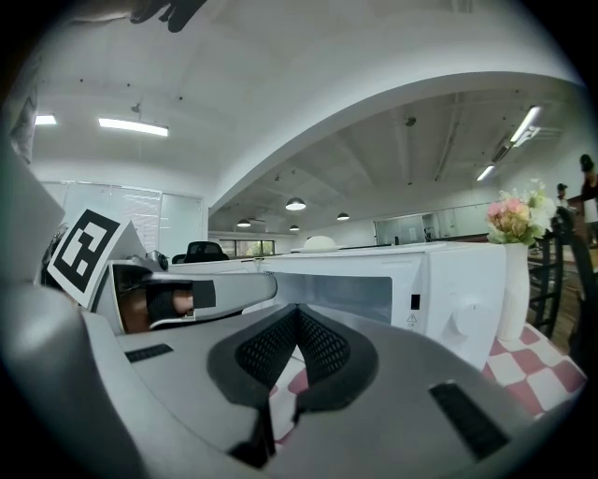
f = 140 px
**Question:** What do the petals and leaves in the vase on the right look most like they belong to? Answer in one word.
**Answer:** Flowers

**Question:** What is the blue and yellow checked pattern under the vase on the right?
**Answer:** The checked pattern under the vase is red and white, not blue and yellow.

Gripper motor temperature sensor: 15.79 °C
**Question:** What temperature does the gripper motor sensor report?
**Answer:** The gripper motor sensor reports 15.79 °C.

**Question:** Give me the depth of point (199, 233). Use meters.
**Answer:** 2.7 m

**Question:** I'd like to know which is nearer the camera: point (400, 171) or point (260, 226).
**Answer:** Point (400, 171)

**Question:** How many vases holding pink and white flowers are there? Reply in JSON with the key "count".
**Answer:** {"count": 1}

**Question:** Out of point (188, 192) and the small warning-triangle sticker near (412, 318), which one is the farther away?
**Answer:** Point (188, 192)

